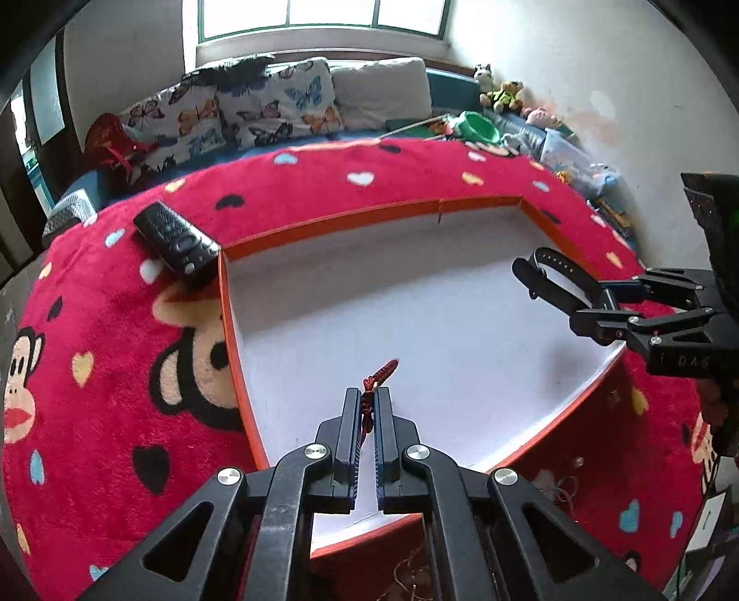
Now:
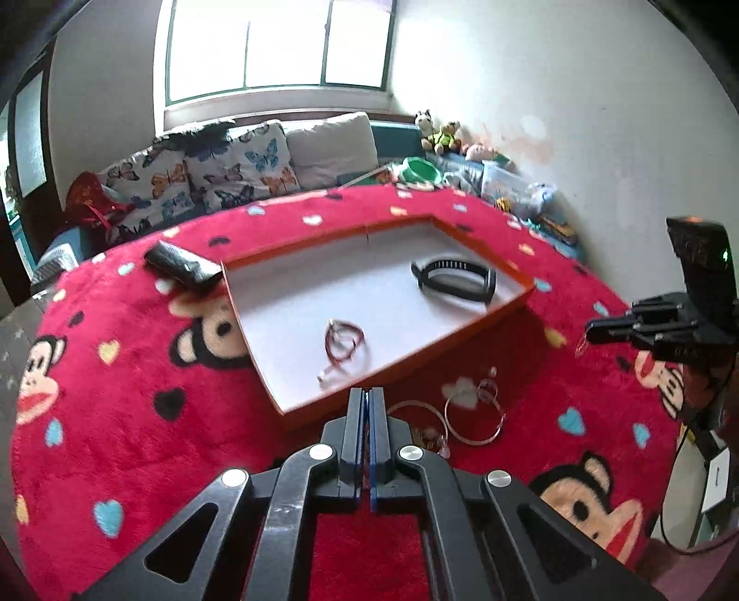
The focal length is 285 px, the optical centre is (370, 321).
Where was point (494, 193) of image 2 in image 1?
[554, 164]
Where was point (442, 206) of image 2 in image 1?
[523, 182]
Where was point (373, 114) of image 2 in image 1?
[429, 61]
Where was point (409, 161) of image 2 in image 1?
[466, 114]
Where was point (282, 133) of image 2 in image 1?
[327, 71]
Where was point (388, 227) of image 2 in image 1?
[466, 207]
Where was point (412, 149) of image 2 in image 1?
[469, 102]
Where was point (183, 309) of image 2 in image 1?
[170, 313]
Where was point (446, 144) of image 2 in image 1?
[506, 103]
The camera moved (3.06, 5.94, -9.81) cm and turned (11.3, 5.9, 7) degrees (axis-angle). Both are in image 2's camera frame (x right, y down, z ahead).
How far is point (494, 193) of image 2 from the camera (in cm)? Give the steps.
In image 1: (554, 164)
Lens distortion: too large to triangulate
Depth by eye ≈ 150.8 cm
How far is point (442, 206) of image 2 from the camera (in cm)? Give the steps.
In image 1: (523, 182)
Lens distortion: too large to triangulate
Depth by eye ≈ 52.1 cm
